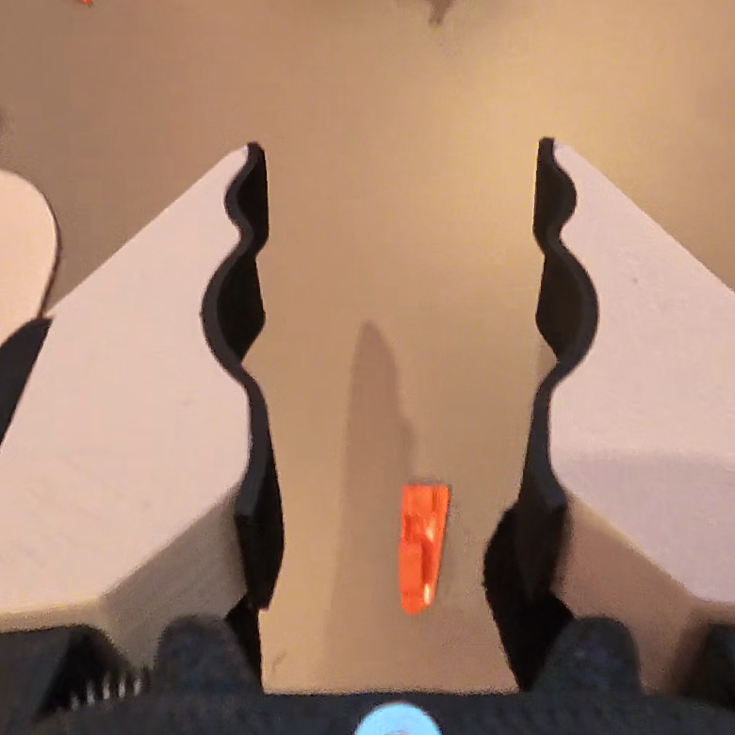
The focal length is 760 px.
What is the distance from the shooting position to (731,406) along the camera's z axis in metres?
0.080

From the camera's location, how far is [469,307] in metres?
0.249

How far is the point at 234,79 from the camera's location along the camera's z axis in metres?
0.266

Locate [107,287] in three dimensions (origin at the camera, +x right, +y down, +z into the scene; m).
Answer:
(-0.032, -0.012, 0.098)

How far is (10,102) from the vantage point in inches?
11.36

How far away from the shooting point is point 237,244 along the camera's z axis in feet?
0.339

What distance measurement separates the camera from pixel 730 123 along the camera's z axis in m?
0.226

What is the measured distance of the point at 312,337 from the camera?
263 millimetres

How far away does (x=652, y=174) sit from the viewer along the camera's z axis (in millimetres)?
234

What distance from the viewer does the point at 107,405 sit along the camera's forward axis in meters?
0.083
